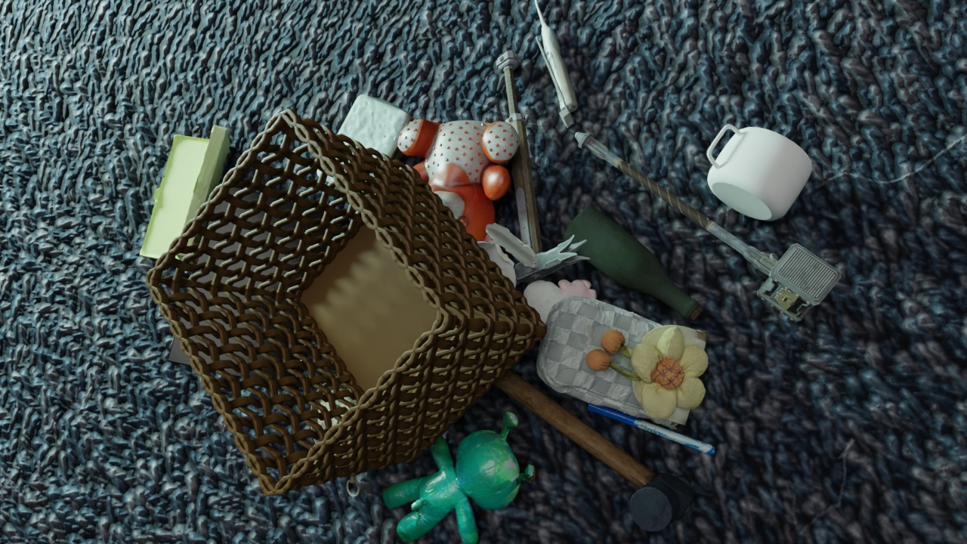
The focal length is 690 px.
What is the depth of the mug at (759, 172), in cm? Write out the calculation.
Edges: (711, 142), (800, 193)
Real span ≈ 11.2 cm
Apparent span = √((800 − 711)² + (193 − 142)²) = 103 px
Distance = focal length × real span ÷ apparent span = 690 × 11.2 ÷ 103 = 75.0 cm
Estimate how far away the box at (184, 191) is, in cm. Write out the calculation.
Edges: (198, 137), (156, 259)
Real span ≈ 17.9 cm
Apparent span = √((198 − 156)² + (259 − 137)²) = 129 px
Distance = focal length × real span ÷ apparent span = 690 × 17.9 ÷ 129 = 95.7 cm
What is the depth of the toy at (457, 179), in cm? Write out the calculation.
Edges: (397, 145), (518, 145)
Real span ≈ 14.7 cm
Apparent span = 518 − 397 = 121 px
Distance = focal length × real span ÷ apparent span = 690 × 14.7 ÷ 121 = 83.8 cm
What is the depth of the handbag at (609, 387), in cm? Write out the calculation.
Edges: (537, 366), (690, 410)
Real span ≈ 16.7 cm
Apparent span = √((690 − 537)² + (410 − 366)²) = 159 px
Distance = focal length × real span ÷ apparent span = 690 × 16.7 ÷ 159 = 72.5 cm
